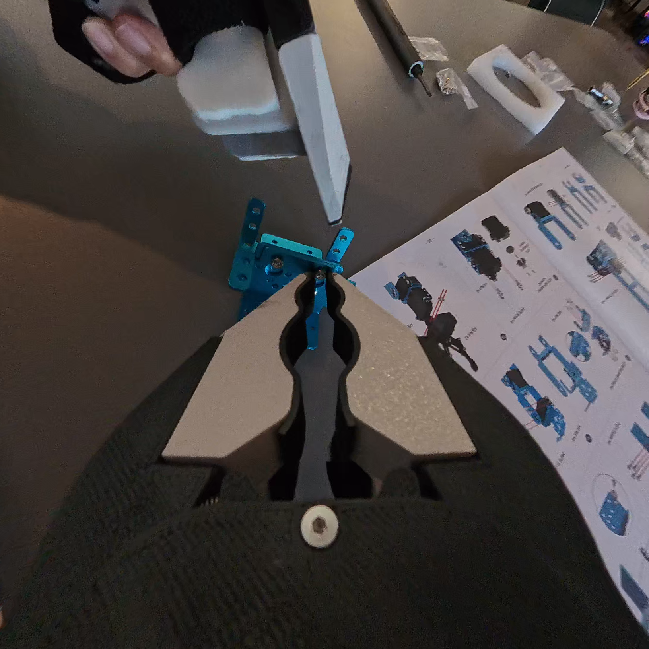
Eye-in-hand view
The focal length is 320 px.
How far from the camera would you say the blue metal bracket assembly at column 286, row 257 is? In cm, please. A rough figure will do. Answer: 15 cm
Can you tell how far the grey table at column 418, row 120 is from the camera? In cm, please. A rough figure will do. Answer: 29 cm
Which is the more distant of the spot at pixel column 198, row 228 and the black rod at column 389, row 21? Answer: The black rod at column 389, row 21
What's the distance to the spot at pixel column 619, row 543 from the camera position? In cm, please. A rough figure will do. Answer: 20 cm
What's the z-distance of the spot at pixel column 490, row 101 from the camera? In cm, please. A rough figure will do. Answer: 36 cm
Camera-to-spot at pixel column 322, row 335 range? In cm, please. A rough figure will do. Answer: 18 cm
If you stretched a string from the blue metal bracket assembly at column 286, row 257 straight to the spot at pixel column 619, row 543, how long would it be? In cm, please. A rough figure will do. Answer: 26 cm
